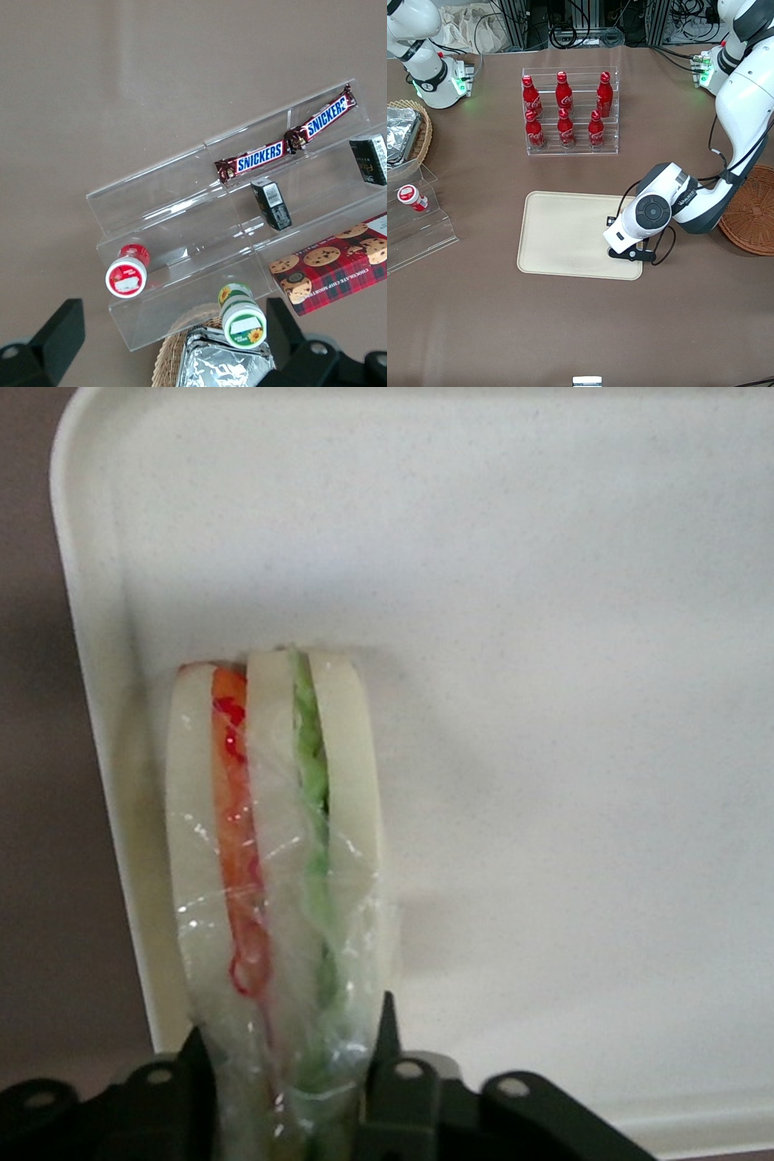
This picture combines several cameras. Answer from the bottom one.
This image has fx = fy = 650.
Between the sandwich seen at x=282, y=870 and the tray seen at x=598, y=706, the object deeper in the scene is the tray.
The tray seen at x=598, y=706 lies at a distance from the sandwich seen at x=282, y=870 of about 112 mm.
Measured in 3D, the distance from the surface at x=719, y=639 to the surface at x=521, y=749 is 67 mm.
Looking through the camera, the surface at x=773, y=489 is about 178 mm away.
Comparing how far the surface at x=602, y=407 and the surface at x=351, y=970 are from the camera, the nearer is the surface at x=351, y=970.
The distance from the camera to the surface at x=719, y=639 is 190 mm.
